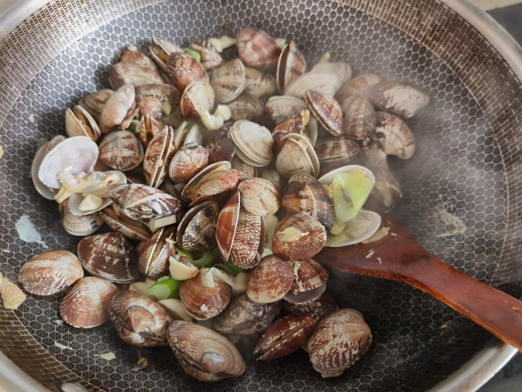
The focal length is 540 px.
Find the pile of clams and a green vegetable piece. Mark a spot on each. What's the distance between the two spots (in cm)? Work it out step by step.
Pile of clams: at (221, 201), depth ≈ 28.5 cm
Green vegetable piece: at (350, 194), depth ≈ 28.5 cm
Gap in the image plane ≈ 6.8 cm
Depth gap = 28.5 - 28.5 = 0.0 cm
Total distance = √(gap in the image plane² + depth gap²) = √(6.8² + 0.0²) = 6.8 cm
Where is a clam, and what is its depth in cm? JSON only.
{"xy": [204, 352], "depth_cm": 25.1}
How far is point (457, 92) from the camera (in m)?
0.287
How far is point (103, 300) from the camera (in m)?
0.268
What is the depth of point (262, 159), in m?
0.294
